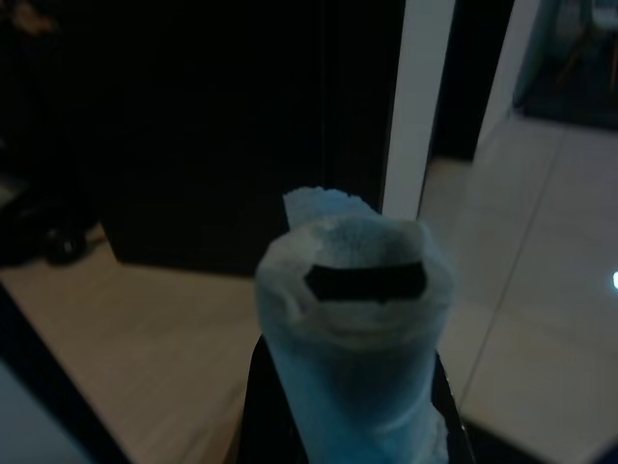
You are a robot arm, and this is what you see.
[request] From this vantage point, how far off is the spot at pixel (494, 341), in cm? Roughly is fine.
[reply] That's 102 cm.
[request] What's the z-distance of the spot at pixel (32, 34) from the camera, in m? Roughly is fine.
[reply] Roughly 0.89 m.
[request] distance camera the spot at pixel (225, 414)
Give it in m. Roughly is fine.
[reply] Looks like 0.90 m.
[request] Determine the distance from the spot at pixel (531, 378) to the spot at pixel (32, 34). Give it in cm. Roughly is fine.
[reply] approx 140 cm
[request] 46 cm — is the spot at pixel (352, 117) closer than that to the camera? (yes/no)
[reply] No.
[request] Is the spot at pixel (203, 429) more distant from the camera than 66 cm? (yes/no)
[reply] Yes.
